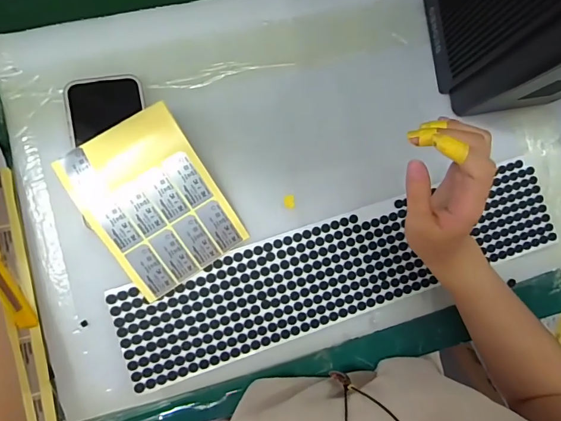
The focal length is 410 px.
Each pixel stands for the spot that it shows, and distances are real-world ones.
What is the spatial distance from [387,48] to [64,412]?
1.669 feet

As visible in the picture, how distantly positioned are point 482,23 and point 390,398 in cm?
34.2

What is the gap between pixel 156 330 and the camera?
1.363 ft

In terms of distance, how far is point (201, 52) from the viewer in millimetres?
445

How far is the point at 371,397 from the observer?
314 millimetres

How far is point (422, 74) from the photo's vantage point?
0.459 m

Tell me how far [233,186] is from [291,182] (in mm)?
62

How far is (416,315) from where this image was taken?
1.436 ft

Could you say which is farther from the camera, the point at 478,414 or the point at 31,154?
the point at 31,154

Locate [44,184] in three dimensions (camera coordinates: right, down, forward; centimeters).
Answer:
(-23.4, -2.6, 42.0)

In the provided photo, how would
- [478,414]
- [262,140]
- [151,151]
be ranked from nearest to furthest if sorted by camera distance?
1. [478,414]
2. [151,151]
3. [262,140]

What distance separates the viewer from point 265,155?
43.9 centimetres

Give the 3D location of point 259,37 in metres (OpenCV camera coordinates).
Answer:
(-0.022, -0.186, 0.446)

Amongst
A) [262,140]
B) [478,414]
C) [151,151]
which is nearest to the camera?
[478,414]

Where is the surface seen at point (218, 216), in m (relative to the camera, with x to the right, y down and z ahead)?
(-0.062, 0.006, 0.417)

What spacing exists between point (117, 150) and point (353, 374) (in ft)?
1.089

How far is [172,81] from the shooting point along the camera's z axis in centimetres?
43.5

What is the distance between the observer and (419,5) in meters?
0.459

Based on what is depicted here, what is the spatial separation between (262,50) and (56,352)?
0.373 metres

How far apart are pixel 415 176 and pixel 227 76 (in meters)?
0.235

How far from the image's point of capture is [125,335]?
410mm

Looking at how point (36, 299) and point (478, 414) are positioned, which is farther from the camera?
point (36, 299)

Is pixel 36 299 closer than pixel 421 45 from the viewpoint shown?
Yes
